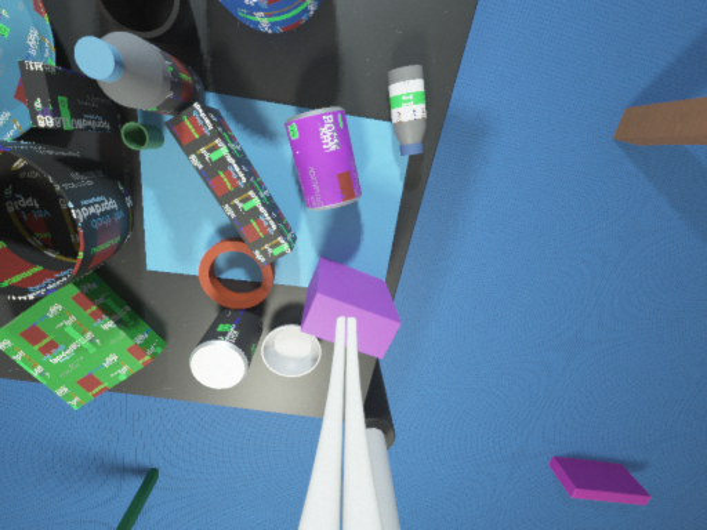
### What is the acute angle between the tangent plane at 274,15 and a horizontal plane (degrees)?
88

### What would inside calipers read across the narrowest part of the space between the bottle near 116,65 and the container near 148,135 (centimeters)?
2.2

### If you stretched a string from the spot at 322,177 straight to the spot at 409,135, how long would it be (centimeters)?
12.3

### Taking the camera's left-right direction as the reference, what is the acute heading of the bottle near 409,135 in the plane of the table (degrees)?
81

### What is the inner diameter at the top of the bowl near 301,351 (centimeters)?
8.8

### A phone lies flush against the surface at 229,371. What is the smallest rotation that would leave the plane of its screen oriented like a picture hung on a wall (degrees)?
90

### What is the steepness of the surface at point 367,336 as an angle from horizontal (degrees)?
0

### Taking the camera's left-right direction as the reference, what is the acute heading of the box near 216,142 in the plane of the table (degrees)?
62

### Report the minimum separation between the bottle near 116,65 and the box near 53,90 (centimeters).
4.4

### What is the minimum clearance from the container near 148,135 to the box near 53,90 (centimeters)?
2.4

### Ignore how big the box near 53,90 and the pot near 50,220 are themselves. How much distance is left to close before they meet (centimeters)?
2.9

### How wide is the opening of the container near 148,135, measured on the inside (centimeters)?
2.6

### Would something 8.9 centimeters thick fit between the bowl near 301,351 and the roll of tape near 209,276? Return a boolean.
False

